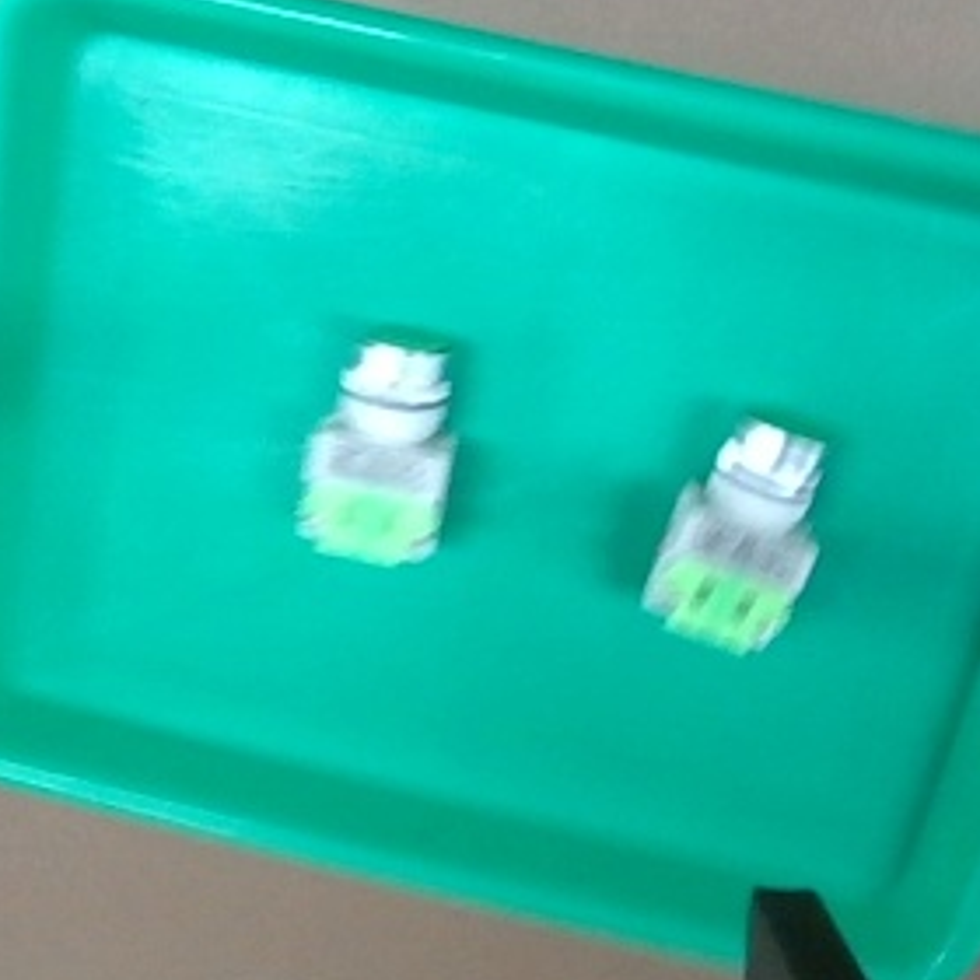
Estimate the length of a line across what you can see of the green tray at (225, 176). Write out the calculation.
Physical size ≈ 25.1 cm
Opposite edges: (450, 893), (624, 64)
Size in the image = √((624 - 450)² + (893 - 64)²) = 847 px
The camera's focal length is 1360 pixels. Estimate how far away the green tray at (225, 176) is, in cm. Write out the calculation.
Distance from the camera = focal length · physical size / size in the image = 1360 · 25.1 / 847 = 40.3 cm
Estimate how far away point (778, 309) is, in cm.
38.3
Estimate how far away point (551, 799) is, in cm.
43.4
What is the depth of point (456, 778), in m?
0.437
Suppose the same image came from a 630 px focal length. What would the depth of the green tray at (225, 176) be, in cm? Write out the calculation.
Distance from the camera = focal length · physical size / size in the image = 630 · 25.1 / 847 = 18.7 cm
